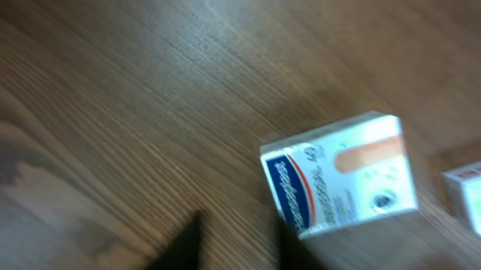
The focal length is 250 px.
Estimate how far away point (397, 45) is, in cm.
20.6
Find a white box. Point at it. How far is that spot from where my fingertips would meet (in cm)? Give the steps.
Where the fingertips would meet: at (238, 221), depth ≈ 9.5 cm
White box: at (338, 171), depth ≈ 18.8 cm
Ahead = object depth − fingertip depth = 18.8 − 9.5 = 9.3 cm
Right of the fingertips ≈ 7.6 cm
Down from the fingertips ≈ -0.6 cm
Straight-line distance = √(ahead² + right² + down²) = √(9.3² + 7.6² + (-0.6)²) = 12.0 cm
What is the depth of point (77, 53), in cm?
22.3
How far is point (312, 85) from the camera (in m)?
0.214
